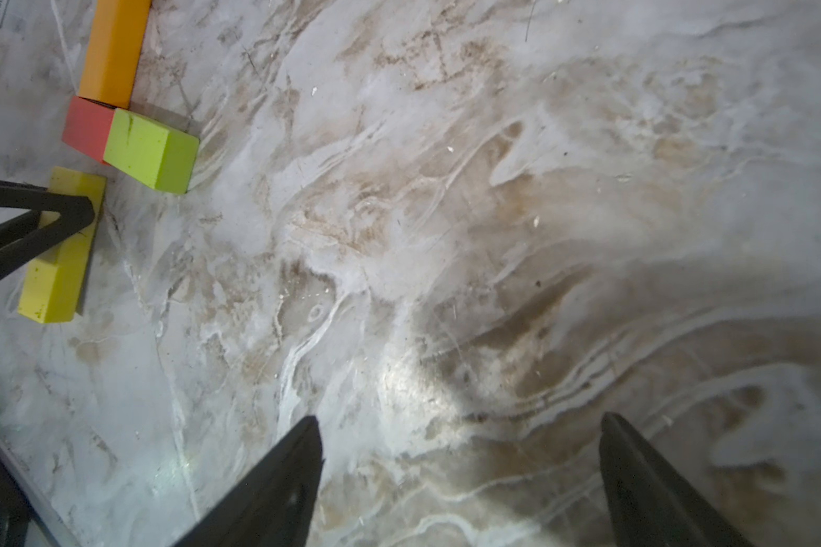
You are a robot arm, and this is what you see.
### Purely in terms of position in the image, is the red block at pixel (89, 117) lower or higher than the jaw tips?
The red block at pixel (89, 117) is higher in the image.

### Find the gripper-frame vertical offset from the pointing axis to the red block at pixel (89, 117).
Move the gripper 0.050 meters up.

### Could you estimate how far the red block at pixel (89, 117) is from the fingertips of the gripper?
It measures 0.282 meters.

